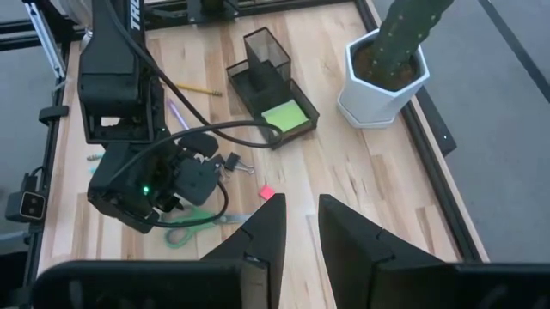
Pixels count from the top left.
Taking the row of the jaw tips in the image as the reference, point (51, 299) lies below it.
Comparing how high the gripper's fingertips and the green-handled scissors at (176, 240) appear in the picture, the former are higher.
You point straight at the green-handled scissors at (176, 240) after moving 18.6 cm left and 25.8 cm down.
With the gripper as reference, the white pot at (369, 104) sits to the right.
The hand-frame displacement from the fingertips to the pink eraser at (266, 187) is 2.7 cm left, 18.4 cm down and 37.6 cm forward.
